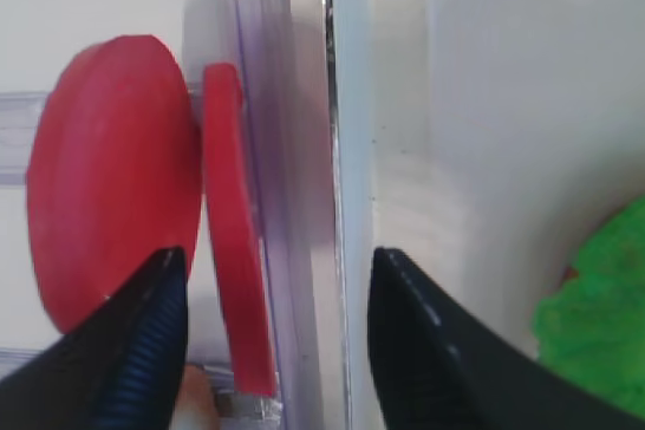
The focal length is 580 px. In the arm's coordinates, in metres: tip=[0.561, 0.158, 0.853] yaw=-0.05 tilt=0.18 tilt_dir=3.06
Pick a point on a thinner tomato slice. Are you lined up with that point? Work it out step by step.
Thinner tomato slice: pixel (236, 269)
Spot straight below the gripper: (277, 271)
Error right in the image ≈ -0.008 m
Error up in the image ≈ 0.003 m
Image right, in the arm's axes = (cos(yaw), sin(yaw)) = (cos(-0.05), sin(-0.05)) = (0.999, -0.050)
Image up, in the arm's axes = (-sin(yaw), cos(yaw)) = (0.050, 0.999)
Move = error right · image right + error up · image up = -0.008 · (0.999, -0.050) + 0.003 · (0.050, 0.999) = (-0.008, 0.003) m
Target = tip + move = (0.561, 0.158) + (-0.008, 0.003) = (0.553, 0.161) m
Distance to move = √((-0.008)² + 0.003²) = 0.009 m
Lined up (within 0.02 m)? 0.009 < 0.02, so yes
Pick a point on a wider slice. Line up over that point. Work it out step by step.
Wider slice: pixel (113, 200)
Spot straight below the gripper: (277, 271)
Error right in the image ≈ -0.039 m
Error up in the image ≈ 0.011 m
Image right, in the arm's axes = (cos(yaw), sin(yaw)) = (cos(-0.05), sin(-0.05)) = (0.999, -0.050)
Image up, in the arm's axes = (-sin(yaw), cos(yaw)) = (0.050, 0.999)
Move = error right · image right + error up · image up = -0.039 · (0.999, -0.050) + 0.011 · (0.050, 0.999) = (-0.038, 0.013) m
Target = tip + move = (0.561, 0.158) + (-0.038, 0.013) = (0.523, 0.171) m
Distance to move = √((-0.038)² + 0.013²) = 0.040 m
Already lined up (within 0.02 m)? 0.040 ≥ 0.02, so no
